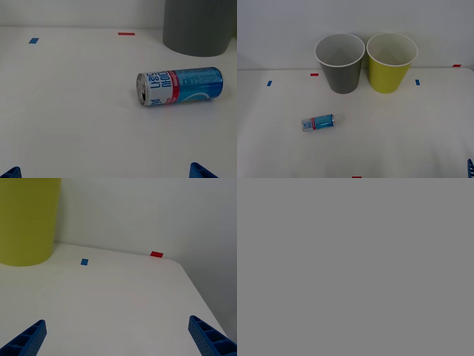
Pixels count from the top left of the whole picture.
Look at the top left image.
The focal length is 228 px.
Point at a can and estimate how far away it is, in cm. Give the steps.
Position in the image: (179, 86)
Opposite edges: (136, 90), (223, 83)
Size in the image = √((223 − 136)² + (90 − 83)²) = 87 px
Physical size ≈ 13.8 cm
Depth = focal length × physical size ÷ size in the image = 228 × 13.8 ÷ 87 = 36.2 cm
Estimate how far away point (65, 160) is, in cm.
28.7
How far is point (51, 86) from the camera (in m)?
0.417
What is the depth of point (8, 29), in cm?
64.0
